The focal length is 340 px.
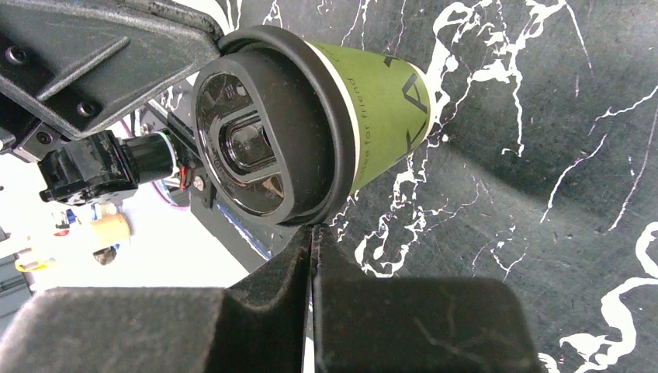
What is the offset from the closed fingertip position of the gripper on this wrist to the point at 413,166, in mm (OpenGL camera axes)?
(65, 33, -80)

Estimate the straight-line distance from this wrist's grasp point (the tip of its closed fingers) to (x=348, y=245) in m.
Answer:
0.151

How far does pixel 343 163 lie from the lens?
0.420 feet

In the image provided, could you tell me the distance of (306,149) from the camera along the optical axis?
124mm

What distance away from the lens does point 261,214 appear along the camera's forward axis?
14.7cm

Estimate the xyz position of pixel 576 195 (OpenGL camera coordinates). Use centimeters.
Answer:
(12.7, -0.3, -17.1)

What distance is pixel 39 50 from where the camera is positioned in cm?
13.8

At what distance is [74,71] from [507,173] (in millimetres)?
219

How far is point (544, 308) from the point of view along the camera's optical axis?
7.84 inches

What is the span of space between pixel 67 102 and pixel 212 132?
0.069 meters

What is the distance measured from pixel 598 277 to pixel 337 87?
0.170 metres

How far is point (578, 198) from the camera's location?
171 mm

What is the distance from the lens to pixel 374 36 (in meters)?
0.220

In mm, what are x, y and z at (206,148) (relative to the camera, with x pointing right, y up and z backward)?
(-57, 19, -156)

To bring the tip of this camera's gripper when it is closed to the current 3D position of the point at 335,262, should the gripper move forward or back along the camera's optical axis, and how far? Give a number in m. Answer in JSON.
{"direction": "back", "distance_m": 0.052}

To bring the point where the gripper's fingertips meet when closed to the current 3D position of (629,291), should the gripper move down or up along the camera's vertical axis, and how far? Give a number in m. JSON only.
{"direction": "down", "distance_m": 0.033}

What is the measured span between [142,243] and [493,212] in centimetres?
73.8

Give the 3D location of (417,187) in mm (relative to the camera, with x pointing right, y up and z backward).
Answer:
(60, 2, -233)

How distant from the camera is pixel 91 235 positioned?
2.392 ft

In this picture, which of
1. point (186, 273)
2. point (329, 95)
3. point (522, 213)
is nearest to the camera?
point (329, 95)

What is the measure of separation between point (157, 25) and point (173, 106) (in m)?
0.341

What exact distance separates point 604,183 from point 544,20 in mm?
84

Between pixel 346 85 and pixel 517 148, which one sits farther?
pixel 517 148

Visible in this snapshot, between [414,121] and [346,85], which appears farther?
[414,121]

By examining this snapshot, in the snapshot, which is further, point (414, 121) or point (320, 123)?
point (414, 121)

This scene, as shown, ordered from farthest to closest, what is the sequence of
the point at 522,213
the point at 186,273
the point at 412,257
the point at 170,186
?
1. the point at 186,273
2. the point at 170,186
3. the point at 412,257
4. the point at 522,213

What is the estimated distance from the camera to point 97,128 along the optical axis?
0.516ft
